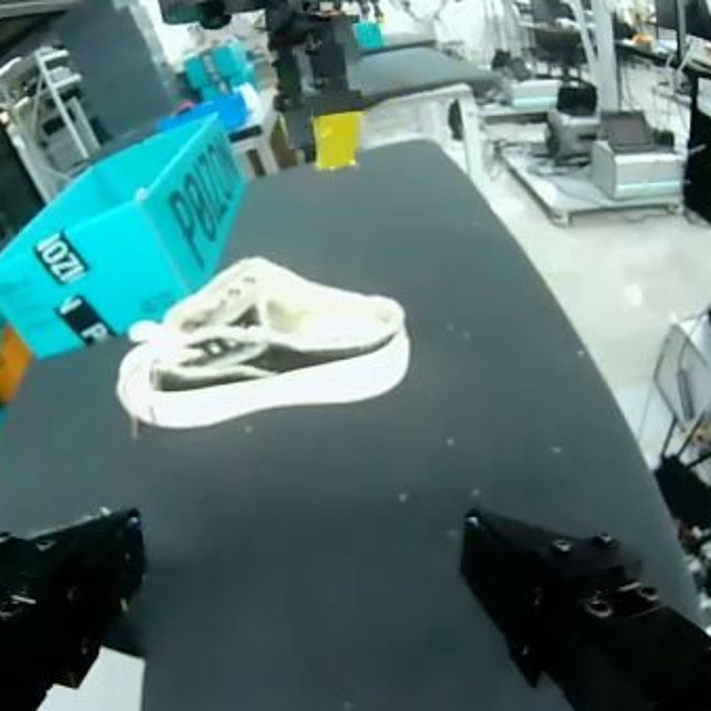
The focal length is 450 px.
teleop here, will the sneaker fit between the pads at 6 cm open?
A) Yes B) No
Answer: B)
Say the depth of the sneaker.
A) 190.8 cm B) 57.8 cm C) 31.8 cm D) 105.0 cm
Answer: C)
